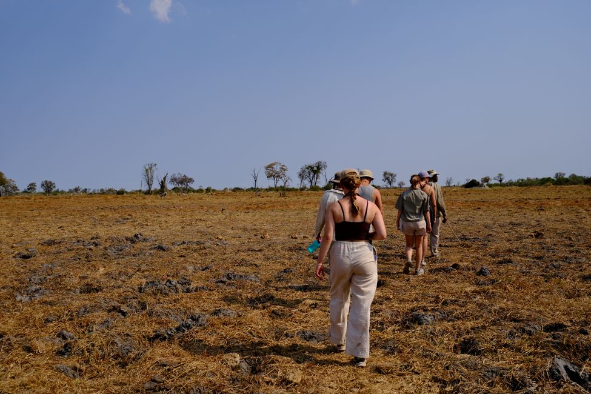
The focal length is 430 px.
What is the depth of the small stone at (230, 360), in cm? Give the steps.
Opposite edges: (222, 359), (240, 359)
Actual size ≈ 19.9 cm
Size in the image = 240 - 222 = 18 px
Depth = focal length · actual size / size in the image = 430 · 19.9 / 18 = 475.4 cm
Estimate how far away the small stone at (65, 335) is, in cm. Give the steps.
Opposite edges: (58, 333), (74, 338)
Actual size ≈ 21.5 cm
Size in the image = √((74 - 58)² + (338 - 333)²) = 17 px
Depth = focal length · actual size / size in the image = 430 · 21.5 / 17 = 543.8 cm
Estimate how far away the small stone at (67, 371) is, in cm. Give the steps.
Opposite edges: (55, 368), (78, 373)
Actual size ≈ 24.1 cm
Size in the image = √((78 - 55)² + (373 - 368)²) = 24 px
Depth = focal length · actual size / size in the image = 430 · 24.1 / 24 = 431.8 cm
